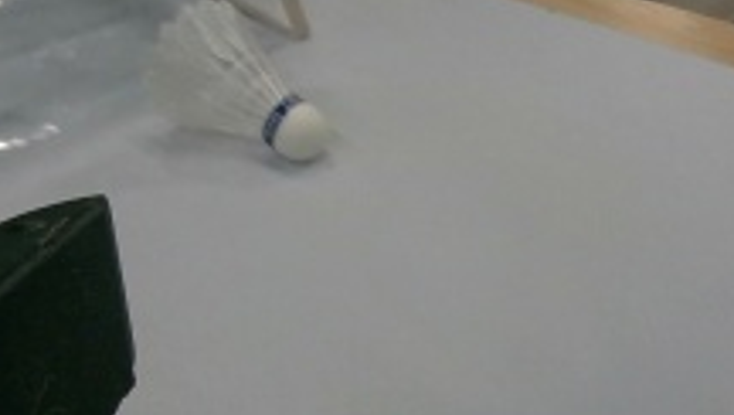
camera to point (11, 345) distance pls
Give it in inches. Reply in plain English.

Roughly 2.8 inches.

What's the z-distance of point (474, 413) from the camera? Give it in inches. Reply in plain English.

It's about 8.7 inches away.

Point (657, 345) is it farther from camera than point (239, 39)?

no

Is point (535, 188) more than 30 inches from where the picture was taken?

no

